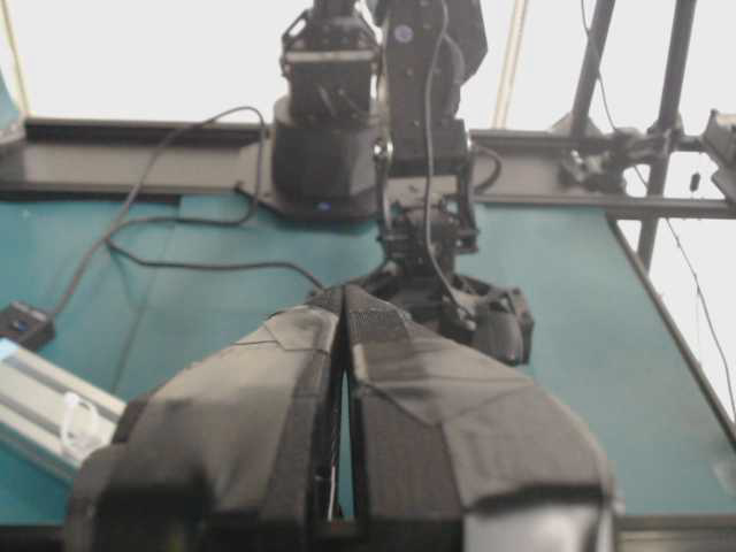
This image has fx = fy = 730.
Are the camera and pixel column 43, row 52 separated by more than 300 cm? No
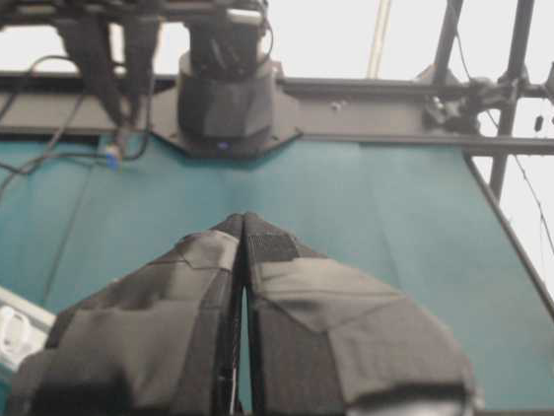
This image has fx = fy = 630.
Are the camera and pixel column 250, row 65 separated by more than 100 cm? No
